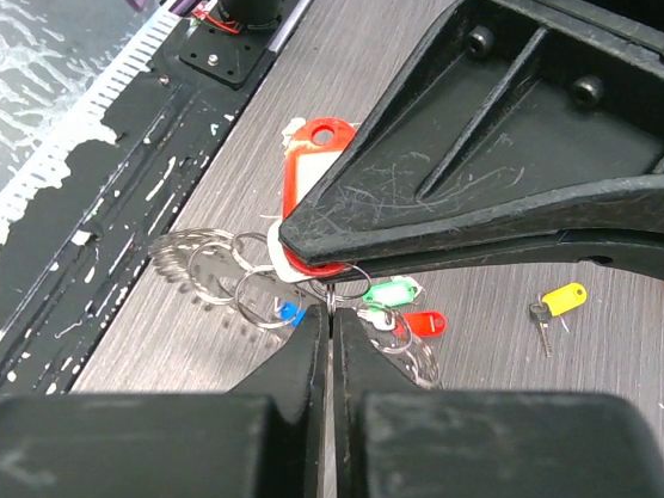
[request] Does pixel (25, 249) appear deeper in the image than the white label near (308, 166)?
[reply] yes
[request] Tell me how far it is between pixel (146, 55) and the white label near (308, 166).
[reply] 0.415 m
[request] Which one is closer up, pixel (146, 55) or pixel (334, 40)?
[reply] pixel (146, 55)
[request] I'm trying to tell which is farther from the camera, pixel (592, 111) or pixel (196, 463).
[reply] pixel (592, 111)
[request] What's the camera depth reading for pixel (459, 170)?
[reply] 0.116 m
